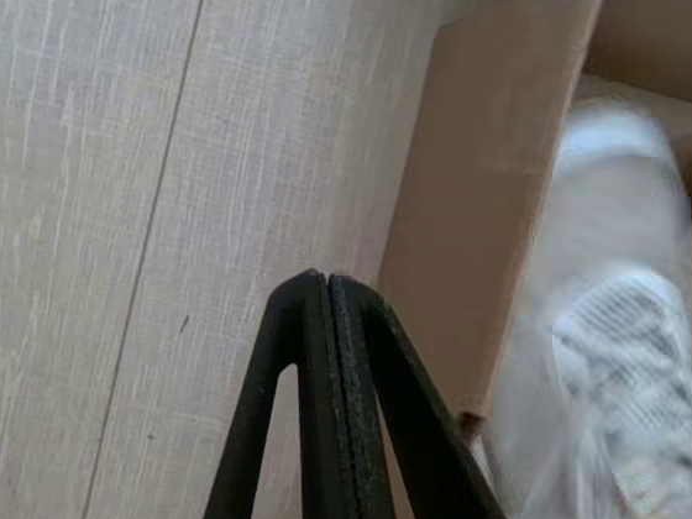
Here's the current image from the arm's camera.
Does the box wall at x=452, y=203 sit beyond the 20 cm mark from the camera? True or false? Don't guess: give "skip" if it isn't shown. true
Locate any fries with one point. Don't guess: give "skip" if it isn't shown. skip
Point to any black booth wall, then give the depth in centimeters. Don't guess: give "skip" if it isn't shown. skip
